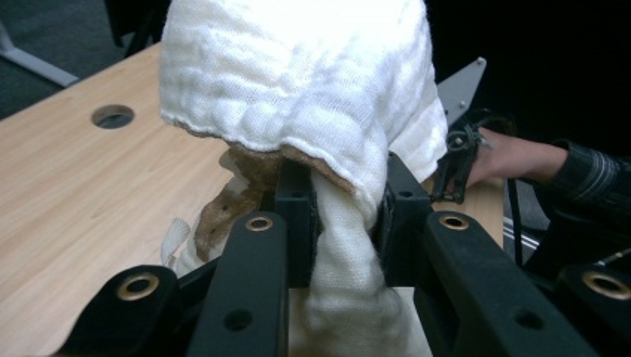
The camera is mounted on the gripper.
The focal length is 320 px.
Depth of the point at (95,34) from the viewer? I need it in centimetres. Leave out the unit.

166

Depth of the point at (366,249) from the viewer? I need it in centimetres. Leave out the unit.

8

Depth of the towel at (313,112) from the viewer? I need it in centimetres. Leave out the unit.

8

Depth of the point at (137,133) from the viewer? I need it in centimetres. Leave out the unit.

41

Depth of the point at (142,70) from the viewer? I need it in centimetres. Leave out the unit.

49

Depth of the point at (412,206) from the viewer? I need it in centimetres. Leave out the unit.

8

